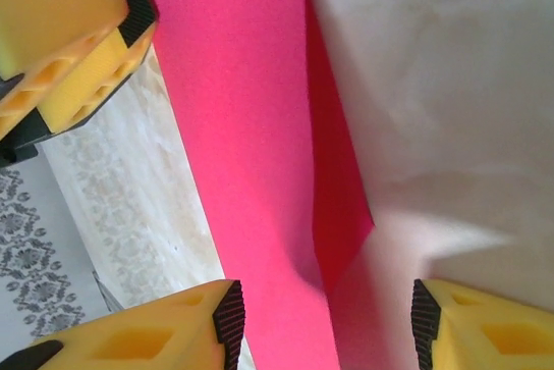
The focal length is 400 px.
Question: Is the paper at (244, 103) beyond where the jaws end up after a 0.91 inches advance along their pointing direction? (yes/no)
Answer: yes

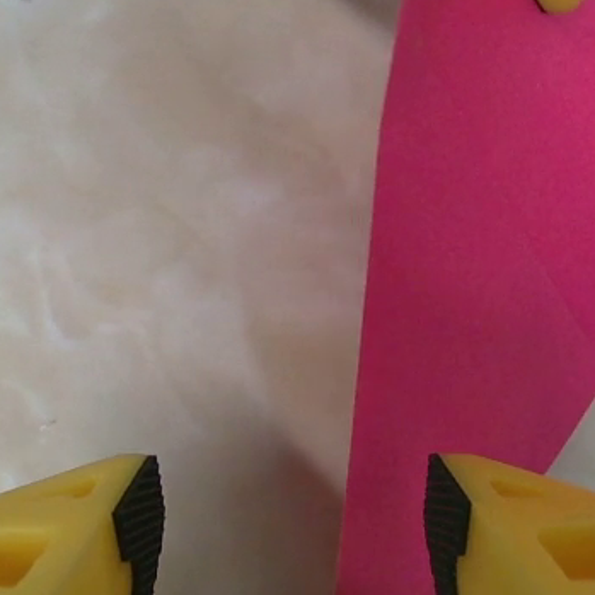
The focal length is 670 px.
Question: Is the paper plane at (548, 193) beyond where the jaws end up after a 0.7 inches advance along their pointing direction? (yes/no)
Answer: yes

